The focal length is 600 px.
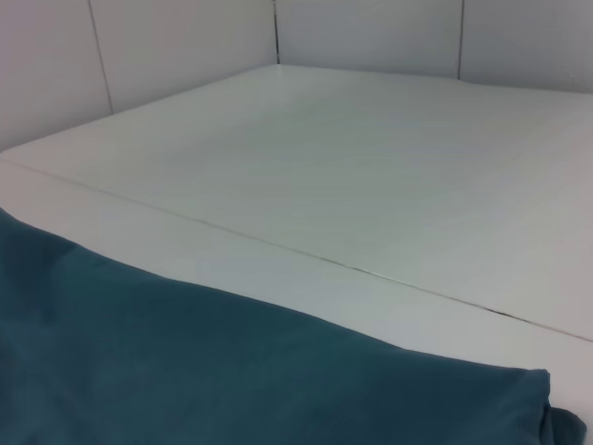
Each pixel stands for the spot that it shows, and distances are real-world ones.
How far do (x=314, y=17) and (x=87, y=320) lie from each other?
0.848 metres

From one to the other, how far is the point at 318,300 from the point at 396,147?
1.133 ft

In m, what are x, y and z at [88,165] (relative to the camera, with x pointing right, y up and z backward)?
(-0.260, 0.071, -0.765)

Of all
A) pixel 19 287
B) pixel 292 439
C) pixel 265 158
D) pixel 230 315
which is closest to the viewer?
pixel 292 439

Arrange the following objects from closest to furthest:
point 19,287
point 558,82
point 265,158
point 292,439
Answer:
point 292,439 < point 19,287 < point 265,158 < point 558,82

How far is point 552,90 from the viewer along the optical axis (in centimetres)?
91.2

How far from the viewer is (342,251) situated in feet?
1.691

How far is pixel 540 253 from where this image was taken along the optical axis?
48.7 centimetres

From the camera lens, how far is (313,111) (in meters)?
0.915

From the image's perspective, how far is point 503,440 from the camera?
1.015 feet

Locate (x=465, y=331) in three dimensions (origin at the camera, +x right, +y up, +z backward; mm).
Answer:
(111, -72, -402)

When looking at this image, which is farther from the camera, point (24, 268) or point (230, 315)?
point (24, 268)

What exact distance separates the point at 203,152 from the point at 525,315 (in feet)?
1.585

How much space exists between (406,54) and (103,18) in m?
0.496

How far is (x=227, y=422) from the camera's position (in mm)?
339

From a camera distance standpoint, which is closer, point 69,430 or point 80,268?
point 69,430

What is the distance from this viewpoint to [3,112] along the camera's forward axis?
858mm

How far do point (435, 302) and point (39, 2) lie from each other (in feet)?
2.368

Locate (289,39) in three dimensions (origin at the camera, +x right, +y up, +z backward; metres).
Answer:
(-0.013, 0.358, -1.197)

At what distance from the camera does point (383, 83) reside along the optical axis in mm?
1035

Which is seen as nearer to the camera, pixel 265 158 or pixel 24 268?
pixel 24 268

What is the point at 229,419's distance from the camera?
0.341 meters

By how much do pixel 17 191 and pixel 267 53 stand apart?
0.659 m
